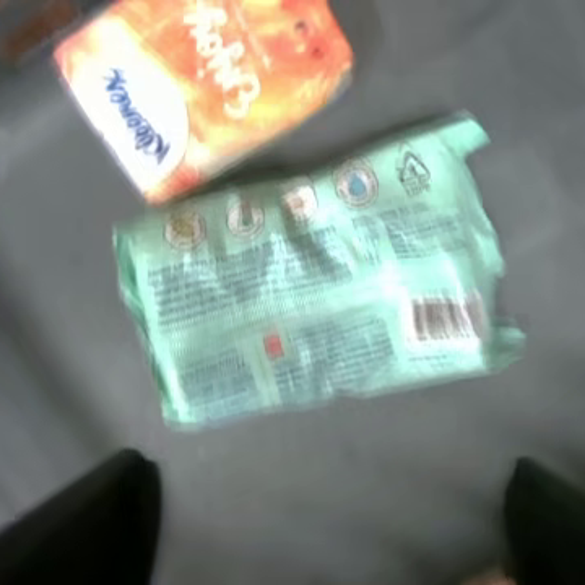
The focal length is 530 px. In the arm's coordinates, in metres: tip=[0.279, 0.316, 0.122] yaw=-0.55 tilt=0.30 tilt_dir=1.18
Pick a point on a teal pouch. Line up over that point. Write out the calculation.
Teal pouch: pixel (311, 281)
Going straight down, the gripper lands at: (338, 358)
Offset right in the picture ≈ -0.008 m
Offset up in the picture ≈ 0.025 m
Picture right, in the arm's axes = (cos(yaw), sin(yaw)) = (cos(-0.55), sin(-0.55)) = (0.853, -0.523)
Picture up, in the arm's axes = (-sin(yaw), cos(yaw)) = (0.523, 0.853)
Move = offset right × picture right + offset up × picture up = -0.008 × (0.853, -0.523) + 0.025 × (0.523, 0.853) = (0.006, 0.026) m
New position = tip + move = (0.279, 0.316) + (0.006, 0.026) = (0.285, 0.342) m
Length of the move = √(0.006² + 0.026²) = 0.027 m
Lined up already (within 0.02 m)? 0.027 ≥ 0.02, so no
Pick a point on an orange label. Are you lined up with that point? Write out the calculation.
Orange label: pixel (199, 75)
Going straight down, the gripper lands at: (338, 358)
Offset right in the picture ≈ -0.041 m
Offset up in the picture ≈ 0.086 m
Picture right, in the arm's axes = (cos(yaw), sin(yaw)) = (cos(-0.55), sin(-0.55)) = (0.853, -0.523)
Picture up, in the arm's axes = (-sin(yaw), cos(yaw)) = (0.523, 0.853)
Move = offset right × picture right + offset up × picture up = -0.041 × (0.853, -0.523) + 0.086 × (0.523, 0.853) = (0.010, 0.095) m
New position = tip + move = (0.279, 0.316) + (0.010, 0.095) = (0.289, 0.411) m
Length of the move = √(0.010² + 0.095²) = 0.096 m
Lined up (within 0.02 m)? 0.096 ≥ 0.02, so no
